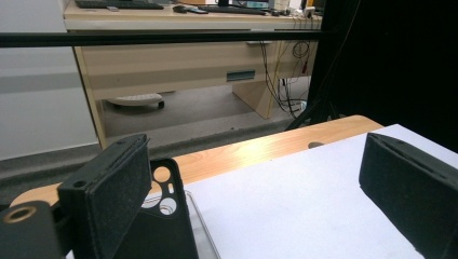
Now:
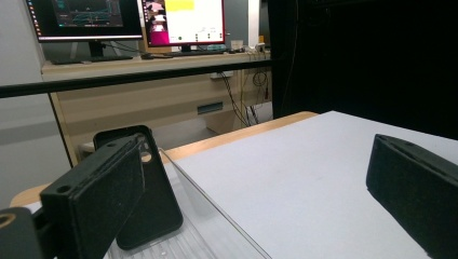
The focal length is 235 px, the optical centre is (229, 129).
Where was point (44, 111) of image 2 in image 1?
[67, 61]
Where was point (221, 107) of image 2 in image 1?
[253, 76]
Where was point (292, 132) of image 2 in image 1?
[348, 153]
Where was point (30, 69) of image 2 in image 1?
[52, 12]
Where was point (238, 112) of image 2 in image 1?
[269, 84]
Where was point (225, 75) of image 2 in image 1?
[263, 41]
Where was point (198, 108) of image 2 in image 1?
[227, 74]
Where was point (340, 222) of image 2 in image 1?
out of view
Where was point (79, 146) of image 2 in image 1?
[102, 99]
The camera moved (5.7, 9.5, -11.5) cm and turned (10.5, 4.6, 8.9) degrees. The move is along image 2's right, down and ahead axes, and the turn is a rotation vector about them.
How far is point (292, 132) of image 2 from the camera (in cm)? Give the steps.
Match in image 1: (348, 153)
Lens distortion: small
Corrected for the turn = (348, 153) rotated by (-10.5, -4.6, -8.9) degrees = (334, 178)
Disparity in y = 178 - 132 = 46 px
Pixels from centre = 178 - 129 = 49 px
Depth = (focal length * move down - pixels from centre * move ahead) / disparity = (235 * 9.5 - 49 * (-11.5)) / 46 = (2232.5 - (-563.5)) / 46 = 2796 / 46 = 60.8 cm
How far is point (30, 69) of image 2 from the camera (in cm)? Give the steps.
Match in image 1: (52, 12)
Lens distortion: small
Corrected for the turn = (52, 12) rotated by (-10.5, -4.6, -8.9) degrees = (20, 85)
Disparity in y = 85 - 69 = 16 px
Pixels from centre = 85 - 129 = -44 px
Depth = (focal length * move down - pixels from centre * move ahead) / disparity = (235 * 9.5 - (-44) * (-11.5)) / 16 = (2232.5 - 506) / 16 = 1726.5 / 16 = 107.9 cm
